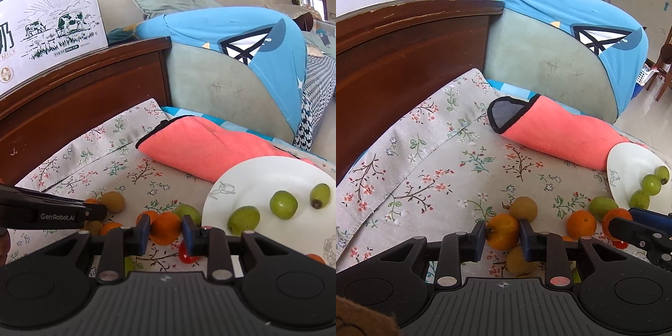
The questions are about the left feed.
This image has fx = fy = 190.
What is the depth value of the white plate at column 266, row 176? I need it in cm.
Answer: 23.0 centimeters
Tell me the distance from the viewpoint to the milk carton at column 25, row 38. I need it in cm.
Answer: 22.6 centimeters
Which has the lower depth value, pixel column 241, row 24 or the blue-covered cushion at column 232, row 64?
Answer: pixel column 241, row 24
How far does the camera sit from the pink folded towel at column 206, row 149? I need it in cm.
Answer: 27.1 centimeters
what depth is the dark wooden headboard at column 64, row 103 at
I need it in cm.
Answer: 30.5 centimeters
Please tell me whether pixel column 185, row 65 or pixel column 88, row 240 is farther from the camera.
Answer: pixel column 185, row 65
